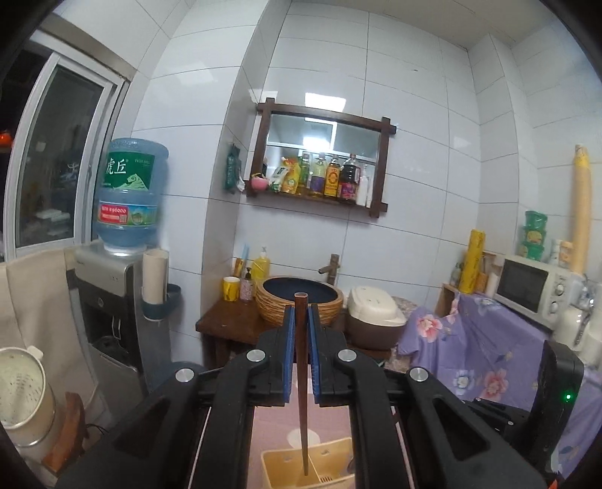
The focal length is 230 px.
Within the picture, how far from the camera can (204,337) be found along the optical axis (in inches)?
35.35

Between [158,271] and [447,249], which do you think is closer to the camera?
[158,271]

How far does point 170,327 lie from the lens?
895 mm

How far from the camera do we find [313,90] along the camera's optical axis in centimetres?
110.3

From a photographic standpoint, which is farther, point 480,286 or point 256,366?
point 480,286

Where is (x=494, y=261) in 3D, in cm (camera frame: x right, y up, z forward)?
(105.2, -5.3, 93.5)

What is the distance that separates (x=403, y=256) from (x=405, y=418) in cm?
130.4

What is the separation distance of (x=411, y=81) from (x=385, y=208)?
3.009ft

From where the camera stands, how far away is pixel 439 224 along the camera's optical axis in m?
1.21

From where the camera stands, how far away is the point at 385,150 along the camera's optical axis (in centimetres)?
111.9

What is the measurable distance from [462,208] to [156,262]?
1.61m

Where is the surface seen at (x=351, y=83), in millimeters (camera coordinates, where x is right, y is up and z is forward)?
(300, 1007, 1085)

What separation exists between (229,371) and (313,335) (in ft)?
0.14

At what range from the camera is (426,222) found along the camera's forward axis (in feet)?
3.96

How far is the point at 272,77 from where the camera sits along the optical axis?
109.0cm

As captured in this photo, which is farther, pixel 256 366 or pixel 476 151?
pixel 476 151

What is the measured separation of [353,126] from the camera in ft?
3.73
